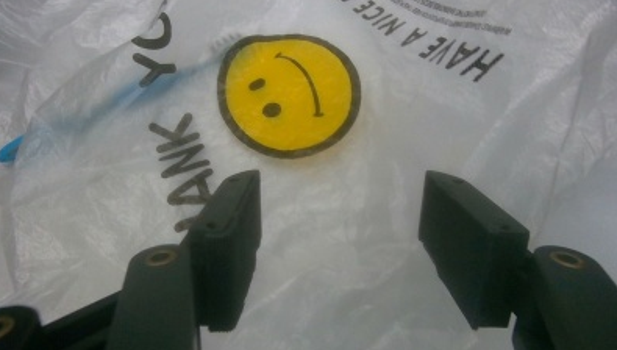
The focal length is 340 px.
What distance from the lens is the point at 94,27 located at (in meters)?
0.297

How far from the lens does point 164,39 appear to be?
0.274 metres

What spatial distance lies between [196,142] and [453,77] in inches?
6.77

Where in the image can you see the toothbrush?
[8,150]

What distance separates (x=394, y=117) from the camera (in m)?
0.211

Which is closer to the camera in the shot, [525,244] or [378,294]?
[525,244]

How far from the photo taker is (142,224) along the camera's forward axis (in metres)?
0.195

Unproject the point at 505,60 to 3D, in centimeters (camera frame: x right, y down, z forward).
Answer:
(12.8, -7.5, 21.8)

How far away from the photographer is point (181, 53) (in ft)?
0.868

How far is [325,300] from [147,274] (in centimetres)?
11.5

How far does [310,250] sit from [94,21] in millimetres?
292

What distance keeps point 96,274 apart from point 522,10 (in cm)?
31.9

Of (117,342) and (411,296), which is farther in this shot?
(411,296)

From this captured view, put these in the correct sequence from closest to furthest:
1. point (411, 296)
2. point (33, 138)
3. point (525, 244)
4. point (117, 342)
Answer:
point (117, 342) → point (525, 244) → point (411, 296) → point (33, 138)

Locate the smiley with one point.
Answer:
[289, 94]

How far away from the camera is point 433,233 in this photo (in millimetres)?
93

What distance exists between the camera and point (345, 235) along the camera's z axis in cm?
17.7

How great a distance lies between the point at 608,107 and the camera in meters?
0.205

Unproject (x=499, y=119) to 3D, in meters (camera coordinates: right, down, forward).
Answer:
(0.114, -0.033, 0.201)
